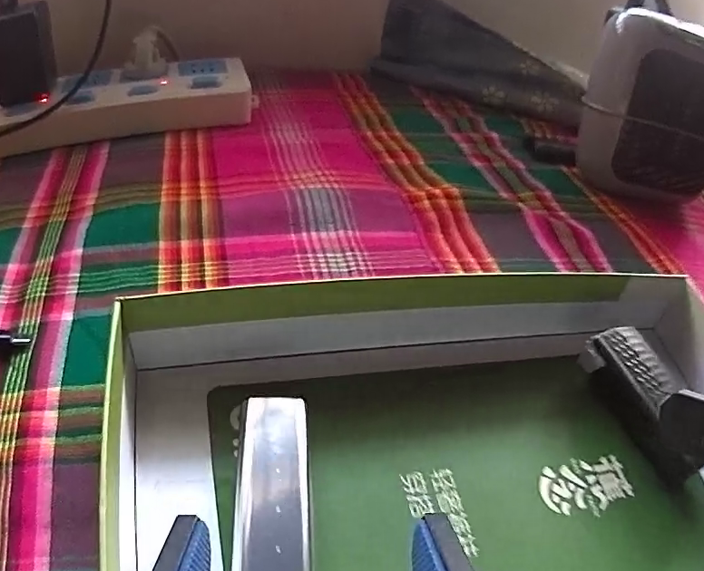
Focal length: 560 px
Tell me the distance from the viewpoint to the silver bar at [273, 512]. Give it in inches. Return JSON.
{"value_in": 5.7}
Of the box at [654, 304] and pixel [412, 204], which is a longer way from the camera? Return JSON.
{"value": "pixel [412, 204]"}
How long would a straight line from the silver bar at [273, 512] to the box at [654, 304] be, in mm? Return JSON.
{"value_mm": 193}
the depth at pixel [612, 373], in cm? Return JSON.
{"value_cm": 19.4}
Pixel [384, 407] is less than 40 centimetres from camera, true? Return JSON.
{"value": true}
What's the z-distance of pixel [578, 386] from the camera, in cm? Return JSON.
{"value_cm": 21.2}
